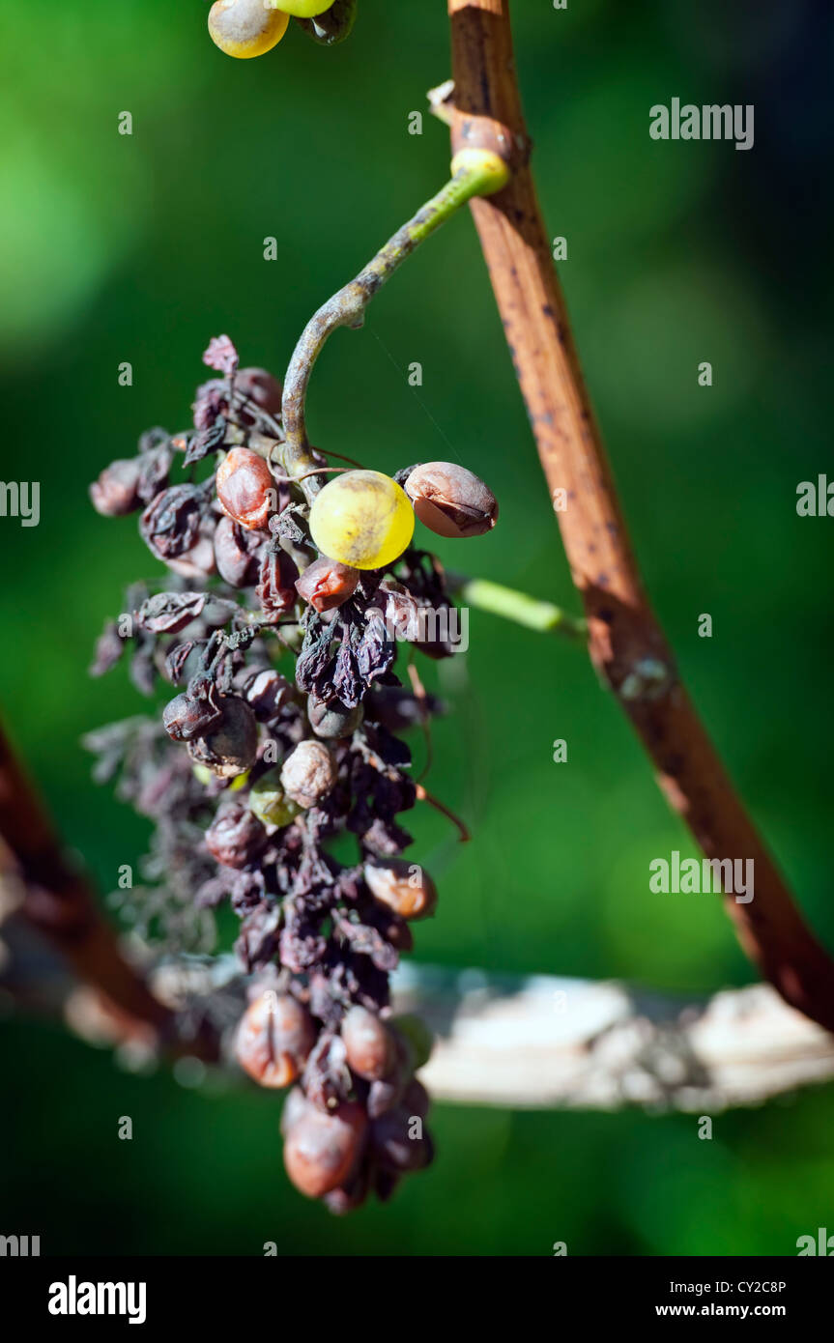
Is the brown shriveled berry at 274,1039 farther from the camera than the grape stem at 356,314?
yes
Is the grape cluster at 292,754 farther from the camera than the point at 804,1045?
no
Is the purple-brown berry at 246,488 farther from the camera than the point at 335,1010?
no
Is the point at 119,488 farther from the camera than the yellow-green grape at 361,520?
yes
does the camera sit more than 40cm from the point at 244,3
no
